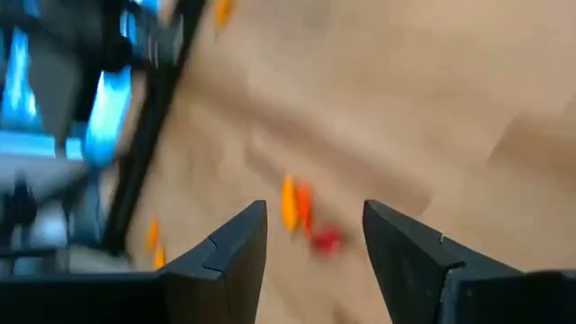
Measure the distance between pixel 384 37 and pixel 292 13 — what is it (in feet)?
0.447

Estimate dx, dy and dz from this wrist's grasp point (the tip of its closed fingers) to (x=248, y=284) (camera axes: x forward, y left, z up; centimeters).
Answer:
(-3.3, 2.2, -1.3)

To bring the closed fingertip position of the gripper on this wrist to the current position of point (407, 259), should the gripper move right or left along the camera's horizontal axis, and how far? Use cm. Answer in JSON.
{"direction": "right", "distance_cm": 1.8}

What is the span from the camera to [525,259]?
0.203 meters

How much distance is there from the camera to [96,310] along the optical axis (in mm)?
36

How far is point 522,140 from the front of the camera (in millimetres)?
210

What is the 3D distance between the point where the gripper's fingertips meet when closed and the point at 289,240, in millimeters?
237

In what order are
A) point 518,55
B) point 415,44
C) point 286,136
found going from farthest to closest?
point 286,136 → point 415,44 → point 518,55

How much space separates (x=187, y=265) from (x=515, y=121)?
9.69 inches

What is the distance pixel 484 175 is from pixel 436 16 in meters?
0.143

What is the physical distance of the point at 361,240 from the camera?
280 millimetres

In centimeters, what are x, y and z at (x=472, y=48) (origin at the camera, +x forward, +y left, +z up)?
(23.5, -14.5, 9.3)

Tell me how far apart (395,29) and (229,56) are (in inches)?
9.81

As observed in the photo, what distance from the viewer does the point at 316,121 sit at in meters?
0.326

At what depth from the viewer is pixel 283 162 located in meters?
0.351

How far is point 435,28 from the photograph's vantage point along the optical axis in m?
0.255

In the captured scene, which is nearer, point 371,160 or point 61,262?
point 371,160

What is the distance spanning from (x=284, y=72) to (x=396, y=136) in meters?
0.166

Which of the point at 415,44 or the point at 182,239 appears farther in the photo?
the point at 182,239

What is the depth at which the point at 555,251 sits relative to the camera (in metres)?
0.194

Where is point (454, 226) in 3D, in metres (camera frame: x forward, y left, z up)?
(0.232, -0.128, -0.051)

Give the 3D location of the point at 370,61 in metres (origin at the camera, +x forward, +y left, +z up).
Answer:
(0.291, -0.077, 0.101)

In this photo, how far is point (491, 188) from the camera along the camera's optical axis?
21.9 centimetres

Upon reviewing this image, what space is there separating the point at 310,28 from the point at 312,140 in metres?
0.135

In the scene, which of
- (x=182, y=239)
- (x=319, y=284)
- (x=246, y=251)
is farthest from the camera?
(x=182, y=239)

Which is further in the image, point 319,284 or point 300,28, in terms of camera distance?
point 300,28

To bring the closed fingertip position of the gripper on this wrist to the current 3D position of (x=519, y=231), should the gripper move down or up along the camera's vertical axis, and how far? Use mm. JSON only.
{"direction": "down", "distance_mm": 31}
